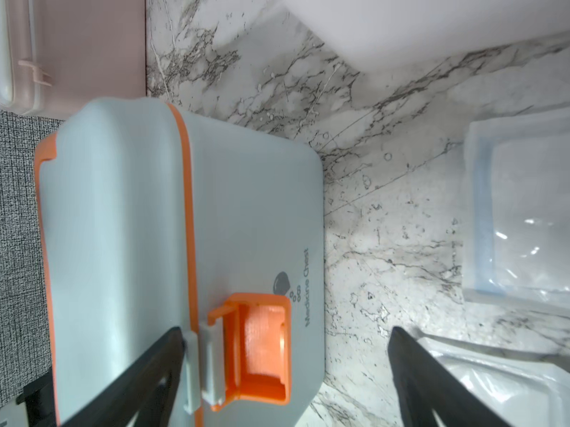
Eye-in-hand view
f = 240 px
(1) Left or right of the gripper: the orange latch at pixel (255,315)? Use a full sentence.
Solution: Compared with the jaws, the orange latch at pixel (255,315) is off to the left.
